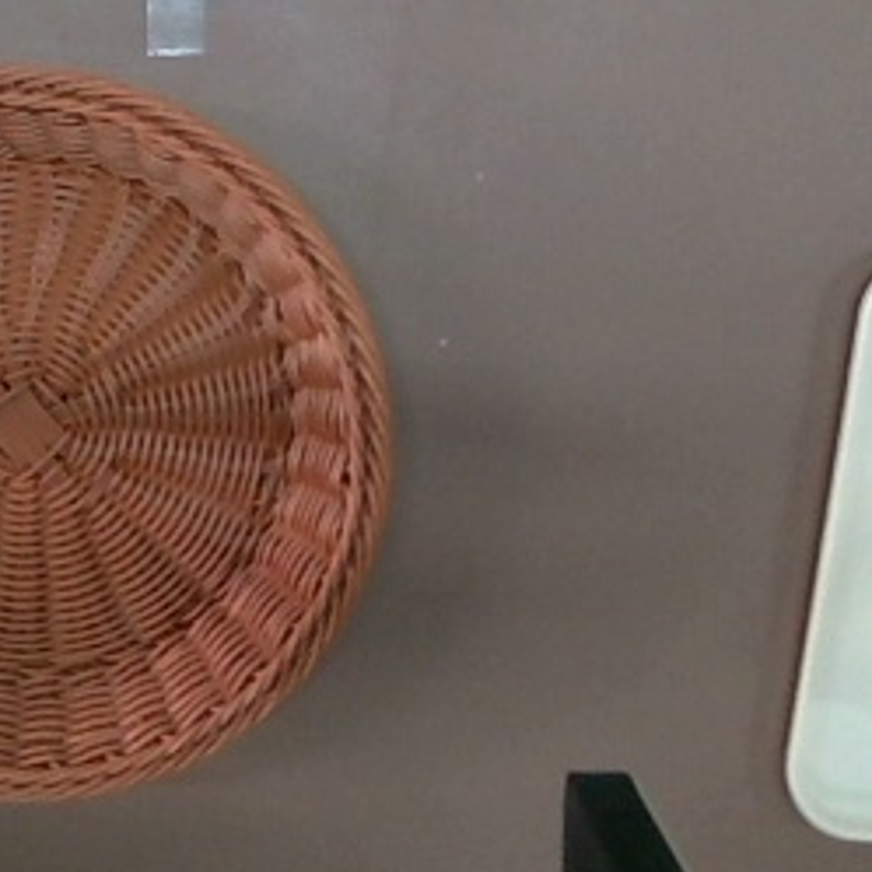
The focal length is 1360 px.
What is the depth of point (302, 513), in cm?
55.5
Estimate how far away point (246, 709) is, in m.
0.537
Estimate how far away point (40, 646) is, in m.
0.581
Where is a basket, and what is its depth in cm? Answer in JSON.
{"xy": [15, 404], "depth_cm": 57.2}
